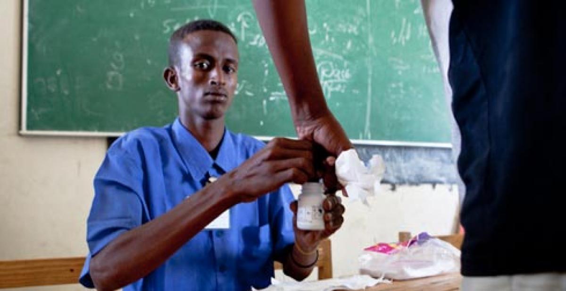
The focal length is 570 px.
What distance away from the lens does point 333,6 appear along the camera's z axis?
3.06m

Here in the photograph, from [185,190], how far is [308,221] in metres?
0.61

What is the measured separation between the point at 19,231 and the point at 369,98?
187cm

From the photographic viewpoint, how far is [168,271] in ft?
5.09

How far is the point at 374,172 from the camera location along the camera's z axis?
99cm

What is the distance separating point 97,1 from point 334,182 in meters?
1.65

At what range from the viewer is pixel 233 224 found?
1682 mm

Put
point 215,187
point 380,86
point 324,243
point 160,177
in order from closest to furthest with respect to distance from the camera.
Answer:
point 215,187
point 160,177
point 324,243
point 380,86

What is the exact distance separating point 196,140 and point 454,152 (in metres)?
1.26

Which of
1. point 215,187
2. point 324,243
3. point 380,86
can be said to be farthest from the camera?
point 380,86

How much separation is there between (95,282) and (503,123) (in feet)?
4.32

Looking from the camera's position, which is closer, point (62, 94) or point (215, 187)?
point (215, 187)

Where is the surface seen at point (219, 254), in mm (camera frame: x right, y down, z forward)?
(-181, 310, 1623)

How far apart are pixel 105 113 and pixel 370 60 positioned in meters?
1.49

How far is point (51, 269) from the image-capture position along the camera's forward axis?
5.58ft

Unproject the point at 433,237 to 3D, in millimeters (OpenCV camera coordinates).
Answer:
(515, 315, 1946)

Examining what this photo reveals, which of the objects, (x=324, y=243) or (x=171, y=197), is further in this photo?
(x=324, y=243)

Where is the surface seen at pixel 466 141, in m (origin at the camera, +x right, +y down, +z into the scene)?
(0.15, 0.00, 0.47)

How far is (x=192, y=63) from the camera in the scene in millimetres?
1790

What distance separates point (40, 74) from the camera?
2287 millimetres

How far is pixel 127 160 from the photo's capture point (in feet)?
5.14

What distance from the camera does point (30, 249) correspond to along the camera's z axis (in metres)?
2.27

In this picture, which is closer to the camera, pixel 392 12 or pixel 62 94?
pixel 62 94
